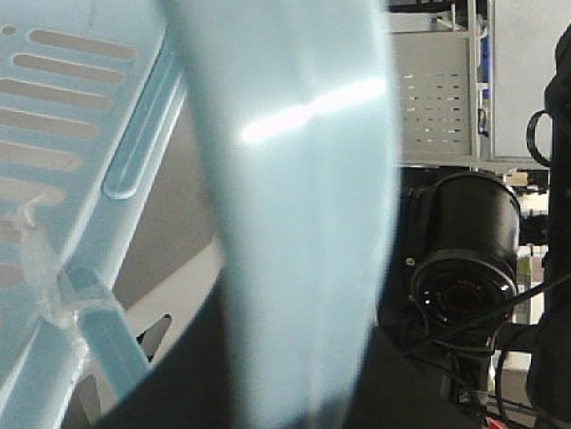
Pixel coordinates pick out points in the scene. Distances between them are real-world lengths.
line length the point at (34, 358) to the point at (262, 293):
5.5 in
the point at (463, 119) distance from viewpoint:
79.6 in
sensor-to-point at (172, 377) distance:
3.2 in
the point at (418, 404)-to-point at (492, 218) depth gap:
14.7 in
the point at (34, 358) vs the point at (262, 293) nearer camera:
The point at (262, 293)
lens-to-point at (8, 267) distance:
8.7 in
